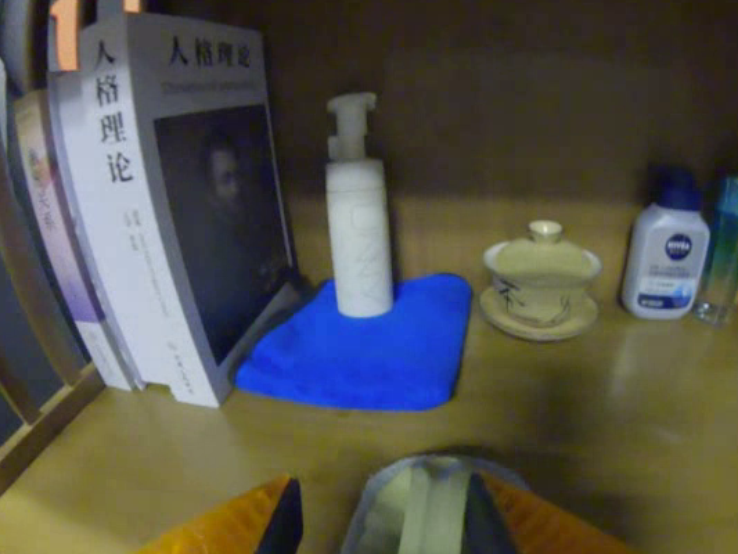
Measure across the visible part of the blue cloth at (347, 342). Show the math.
Actual size ~ 12.4 cm
Edge pixels: (259, 342), (463, 342)
Size in pixels = 463 - 259 = 204 px
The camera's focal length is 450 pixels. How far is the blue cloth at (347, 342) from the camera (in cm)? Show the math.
Depth = focal length * actual size / size in pixels = 450 * 12.4 / 204 = 27.4 cm
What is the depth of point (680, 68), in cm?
23.4
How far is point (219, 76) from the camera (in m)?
0.232
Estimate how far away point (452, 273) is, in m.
0.357
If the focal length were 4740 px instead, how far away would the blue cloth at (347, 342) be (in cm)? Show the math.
Depth = focal length * actual size / size in pixels = 4740 * 12.4 / 204 = 288.1 cm
